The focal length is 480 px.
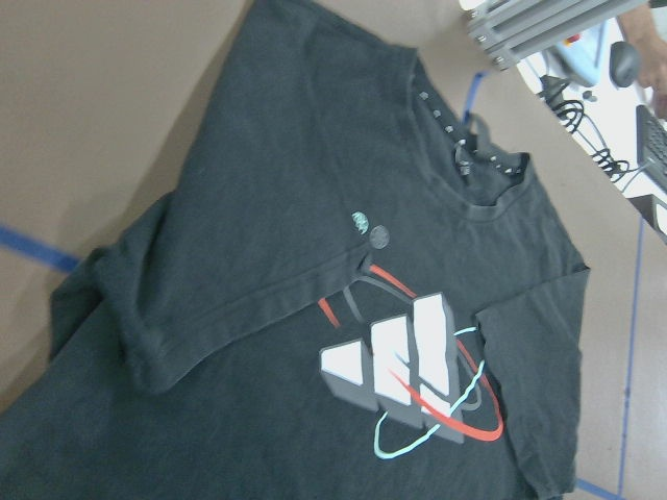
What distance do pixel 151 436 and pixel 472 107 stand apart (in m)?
0.352

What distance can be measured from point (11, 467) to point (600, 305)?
20.18 inches

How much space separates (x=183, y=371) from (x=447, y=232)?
9.05 inches

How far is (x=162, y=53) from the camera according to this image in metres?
0.279

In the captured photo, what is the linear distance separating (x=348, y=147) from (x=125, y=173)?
0.152 m

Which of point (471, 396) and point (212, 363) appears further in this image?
point (471, 396)

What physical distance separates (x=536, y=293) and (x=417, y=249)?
14.5 cm

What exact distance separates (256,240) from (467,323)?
0.634 feet

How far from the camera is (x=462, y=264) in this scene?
0.393 metres

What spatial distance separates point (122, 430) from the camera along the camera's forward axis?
24.2 centimetres

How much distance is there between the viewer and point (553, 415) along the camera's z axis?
17.05 inches

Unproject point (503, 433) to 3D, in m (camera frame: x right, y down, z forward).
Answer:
(0.139, 0.148, 0.396)

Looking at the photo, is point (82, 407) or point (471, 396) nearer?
point (82, 407)

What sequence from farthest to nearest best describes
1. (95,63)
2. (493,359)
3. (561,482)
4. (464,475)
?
(561,482) > (493,359) > (464,475) > (95,63)

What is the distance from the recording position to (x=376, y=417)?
0.328 m

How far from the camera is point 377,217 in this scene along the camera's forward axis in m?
0.350

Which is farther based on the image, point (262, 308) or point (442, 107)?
point (442, 107)

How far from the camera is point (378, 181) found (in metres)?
0.354

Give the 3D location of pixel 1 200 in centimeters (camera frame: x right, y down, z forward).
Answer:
(-15.9, -2.5, 23.0)

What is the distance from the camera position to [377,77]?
14.28 inches

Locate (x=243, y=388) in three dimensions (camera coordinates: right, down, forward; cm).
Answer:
(-5.2, 7.7, 27.7)

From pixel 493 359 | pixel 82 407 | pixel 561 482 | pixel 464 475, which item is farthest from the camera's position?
pixel 561 482

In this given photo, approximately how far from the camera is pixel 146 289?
24.9 cm
